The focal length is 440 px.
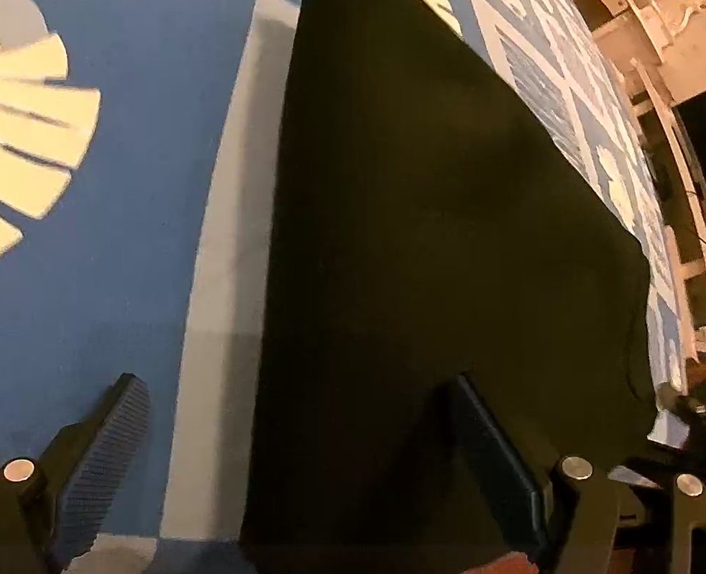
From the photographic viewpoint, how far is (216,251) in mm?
141

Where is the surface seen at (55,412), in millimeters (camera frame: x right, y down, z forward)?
(-79, 36, 96)

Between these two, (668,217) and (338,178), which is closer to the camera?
(338,178)

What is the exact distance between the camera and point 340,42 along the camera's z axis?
152mm

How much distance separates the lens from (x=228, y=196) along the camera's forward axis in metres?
0.149

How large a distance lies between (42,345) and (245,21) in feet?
0.541

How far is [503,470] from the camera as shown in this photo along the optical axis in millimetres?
90

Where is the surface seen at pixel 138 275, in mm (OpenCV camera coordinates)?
(-64, -3, 121)

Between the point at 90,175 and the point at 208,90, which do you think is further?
the point at 208,90

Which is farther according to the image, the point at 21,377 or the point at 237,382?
the point at 237,382

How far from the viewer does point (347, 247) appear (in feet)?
0.452

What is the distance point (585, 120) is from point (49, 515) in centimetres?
67.0

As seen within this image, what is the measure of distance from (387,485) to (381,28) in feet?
0.562

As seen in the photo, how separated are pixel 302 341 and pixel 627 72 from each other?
2477mm

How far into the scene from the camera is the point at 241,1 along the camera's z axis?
17.6cm

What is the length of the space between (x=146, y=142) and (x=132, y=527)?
0.124m

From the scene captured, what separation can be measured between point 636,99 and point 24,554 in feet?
8.042

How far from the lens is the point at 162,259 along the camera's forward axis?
0.128m

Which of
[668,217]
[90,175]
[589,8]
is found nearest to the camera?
[90,175]

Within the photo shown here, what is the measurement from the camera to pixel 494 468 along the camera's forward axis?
0.095 meters

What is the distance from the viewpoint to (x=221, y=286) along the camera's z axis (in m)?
0.139

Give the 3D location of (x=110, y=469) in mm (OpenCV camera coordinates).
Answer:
(-54, 43, 84)

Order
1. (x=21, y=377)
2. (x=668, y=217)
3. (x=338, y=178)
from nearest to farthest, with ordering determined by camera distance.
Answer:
(x=21, y=377) → (x=338, y=178) → (x=668, y=217)
